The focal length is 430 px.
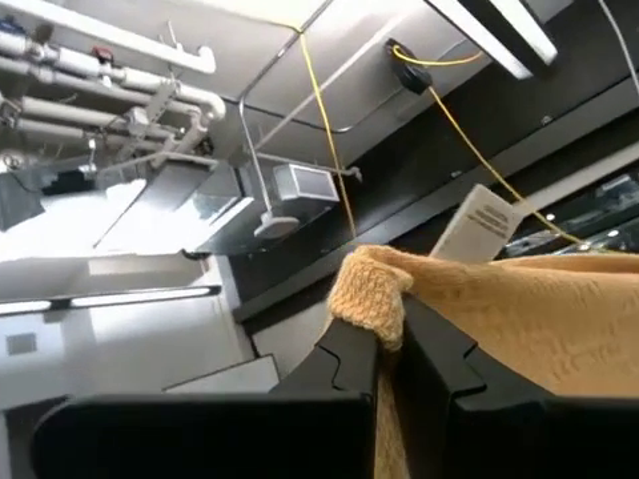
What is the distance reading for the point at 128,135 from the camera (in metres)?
2.46

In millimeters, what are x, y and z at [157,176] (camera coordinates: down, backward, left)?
(-387, -2681, 991)

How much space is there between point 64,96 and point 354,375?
2.55m

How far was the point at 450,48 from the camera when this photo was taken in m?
3.04

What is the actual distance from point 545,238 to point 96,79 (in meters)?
3.02

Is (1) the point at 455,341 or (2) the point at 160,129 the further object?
(2) the point at 160,129

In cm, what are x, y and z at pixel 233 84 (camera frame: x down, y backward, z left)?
(-96.1, -269.5, 53.0)

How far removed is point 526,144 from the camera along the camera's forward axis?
312.2cm

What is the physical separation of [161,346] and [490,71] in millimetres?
4108

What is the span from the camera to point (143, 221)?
318.3 centimetres

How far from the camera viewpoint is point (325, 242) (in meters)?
4.30

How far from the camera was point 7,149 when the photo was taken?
2.44 meters

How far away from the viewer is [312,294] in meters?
4.48

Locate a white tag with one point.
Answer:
[475,222]

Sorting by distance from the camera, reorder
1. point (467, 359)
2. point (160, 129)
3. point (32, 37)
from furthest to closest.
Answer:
point (160, 129) > point (32, 37) > point (467, 359)

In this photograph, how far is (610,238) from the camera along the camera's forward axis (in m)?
2.86

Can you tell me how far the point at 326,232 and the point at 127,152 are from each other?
214.3 cm

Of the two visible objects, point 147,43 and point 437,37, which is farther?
point 437,37
